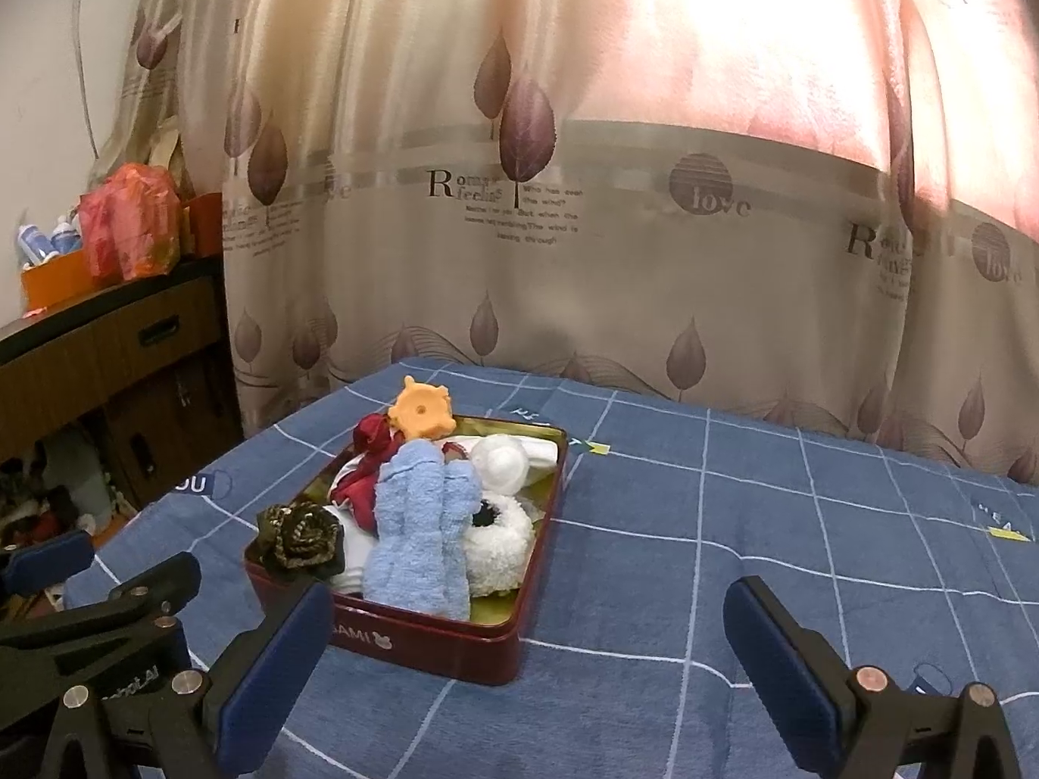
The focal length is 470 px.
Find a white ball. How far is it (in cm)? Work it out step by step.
Pixel: (500, 459)
Edges: (489, 436), (515, 494)
Size in the image = sqrt((515 - 489)**2 + (494 - 436)**2) = 64 px
Physical size ~ 4.6 cm
Depth = focal length * physical size / size in the image = 470 * 4.6 / 64 = 33.8 cm
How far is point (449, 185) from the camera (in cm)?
56.4
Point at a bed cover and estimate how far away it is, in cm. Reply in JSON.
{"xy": [630, 777], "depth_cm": 17.8}
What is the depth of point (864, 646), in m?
0.238
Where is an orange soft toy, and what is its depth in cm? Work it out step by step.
Pixel: (419, 411)
Edges: (394, 403), (455, 422)
Size in the image = sqrt((455 - 394)**2 + (422 - 403)**2) = 64 px
Physical size ~ 5.0 cm
Depth = focal length * physical size / size in the image = 470 * 5.0 / 64 = 36.7 cm
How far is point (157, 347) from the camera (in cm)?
64.2
